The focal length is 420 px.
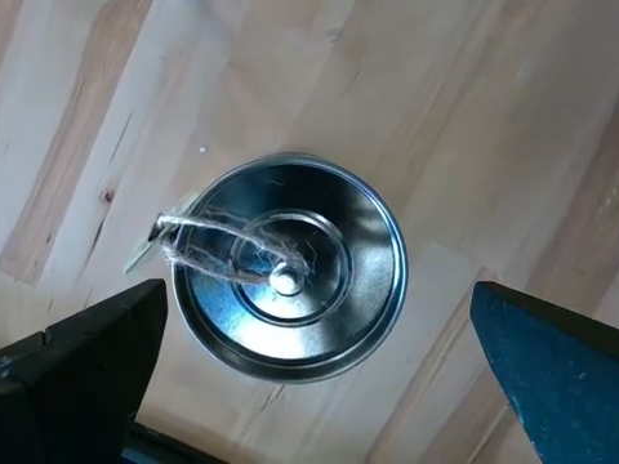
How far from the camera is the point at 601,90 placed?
0.216 m

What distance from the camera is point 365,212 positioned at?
0.445ft

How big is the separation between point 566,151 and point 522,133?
0.025 m

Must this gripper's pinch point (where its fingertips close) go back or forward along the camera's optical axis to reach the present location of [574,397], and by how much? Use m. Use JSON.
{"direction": "back", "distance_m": 0.033}

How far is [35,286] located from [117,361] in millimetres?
186

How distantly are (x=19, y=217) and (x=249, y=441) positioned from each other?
18.2 centimetres

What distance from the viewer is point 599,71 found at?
0.215 meters

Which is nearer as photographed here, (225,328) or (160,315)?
(160,315)

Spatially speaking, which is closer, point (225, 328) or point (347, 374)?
point (225, 328)

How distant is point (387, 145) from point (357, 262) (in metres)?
0.097

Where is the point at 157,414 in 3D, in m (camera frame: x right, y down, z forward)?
(-0.090, 0.108, 0.241)

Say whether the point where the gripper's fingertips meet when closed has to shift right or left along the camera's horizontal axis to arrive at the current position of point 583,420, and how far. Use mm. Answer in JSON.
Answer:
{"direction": "right", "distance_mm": 45}

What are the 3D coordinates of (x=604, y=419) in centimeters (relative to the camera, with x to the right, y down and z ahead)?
(4.9, 3.1, 7.1)

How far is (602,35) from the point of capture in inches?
8.34

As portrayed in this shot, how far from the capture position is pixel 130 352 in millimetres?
84

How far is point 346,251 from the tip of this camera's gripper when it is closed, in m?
0.034

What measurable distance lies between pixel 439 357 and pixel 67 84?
24.8 centimetres

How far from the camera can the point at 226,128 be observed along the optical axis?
213mm

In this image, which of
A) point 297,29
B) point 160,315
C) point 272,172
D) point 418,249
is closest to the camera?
point 160,315

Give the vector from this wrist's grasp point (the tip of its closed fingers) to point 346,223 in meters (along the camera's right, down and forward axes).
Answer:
(0.008, -0.023, 0.028)

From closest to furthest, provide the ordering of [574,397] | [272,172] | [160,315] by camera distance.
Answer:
[574,397], [160,315], [272,172]

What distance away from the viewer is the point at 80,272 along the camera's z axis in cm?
22.4

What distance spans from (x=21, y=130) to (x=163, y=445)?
0.634 feet

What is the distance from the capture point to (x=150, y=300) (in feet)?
0.303

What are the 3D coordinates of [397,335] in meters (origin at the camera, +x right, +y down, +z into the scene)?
(0.049, 0.058, 0.235)

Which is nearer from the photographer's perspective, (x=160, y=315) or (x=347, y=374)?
(x=160, y=315)

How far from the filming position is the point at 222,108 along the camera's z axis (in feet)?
0.693
